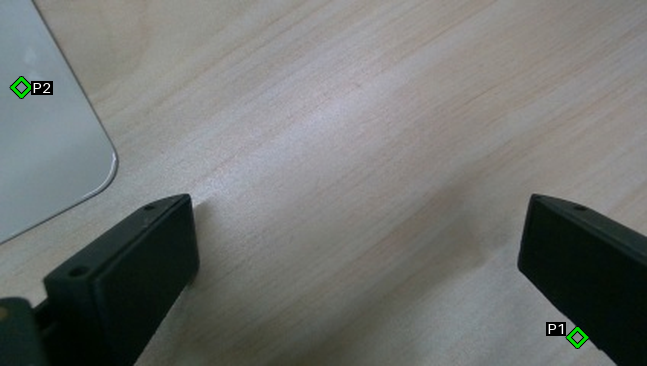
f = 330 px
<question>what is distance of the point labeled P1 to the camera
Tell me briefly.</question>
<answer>That's 10.6 cm.</answer>
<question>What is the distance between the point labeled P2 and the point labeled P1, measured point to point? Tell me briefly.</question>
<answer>Estimated: 19.2 cm.</answer>
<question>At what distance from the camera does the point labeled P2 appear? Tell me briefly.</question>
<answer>Somewhere near 10.1 cm.</answer>
